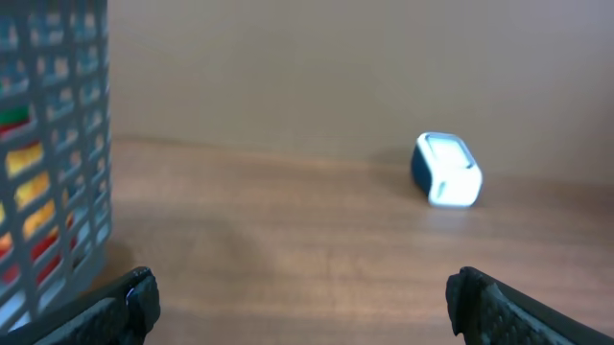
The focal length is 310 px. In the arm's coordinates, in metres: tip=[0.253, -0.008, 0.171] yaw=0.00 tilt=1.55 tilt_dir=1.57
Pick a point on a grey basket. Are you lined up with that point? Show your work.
Grey basket: pixel (54, 61)
Where the gripper would land if lowered vertically: below the image
Offset right in the image ≈ -0.162 m
Offset up in the image ≈ 0.132 m
Image right, in the arm's axes = (cos(yaw), sin(yaw)) = (cos(0.00), sin(0.00)) = (1.000, 0.000)
Image up, in the arm's axes = (-sin(yaw), cos(yaw)) = (0.000, 1.000)
Move = offset right × image right + offset up × image up = -0.162 × (1.000, 0.000) + 0.132 × (0.000, 1.000) = (-0.162, 0.132) m
Target = tip + move = (0.253, -0.008) + (-0.162, 0.132) = (0.091, 0.124) m
Distance to move = √((-0.162)² + 0.132²) = 0.209 m
Lined up (within 0.02 m)? 0.209 ≥ 0.02, so no
